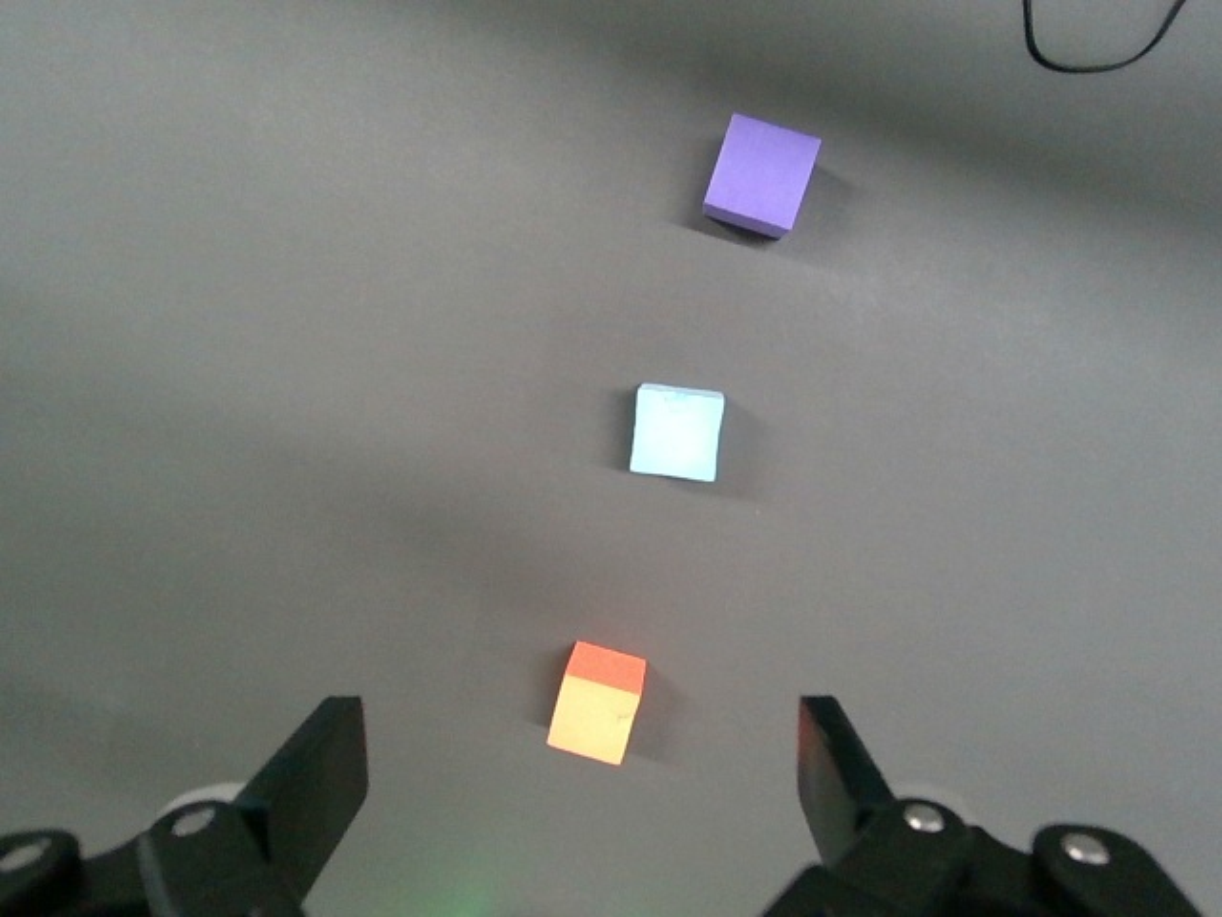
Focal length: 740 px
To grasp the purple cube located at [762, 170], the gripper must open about 0.060 m.
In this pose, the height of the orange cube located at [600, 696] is 0.059 m.
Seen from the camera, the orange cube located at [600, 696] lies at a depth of 0.561 m.
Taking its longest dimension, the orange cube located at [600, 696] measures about 0.084 m.
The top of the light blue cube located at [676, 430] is 0.043 m above the work surface.
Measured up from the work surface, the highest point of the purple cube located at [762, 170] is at 0.059 m.
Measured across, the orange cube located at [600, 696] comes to 0.058 m.
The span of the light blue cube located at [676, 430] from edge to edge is 0.061 m.
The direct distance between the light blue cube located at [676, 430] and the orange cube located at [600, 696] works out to 0.210 m.
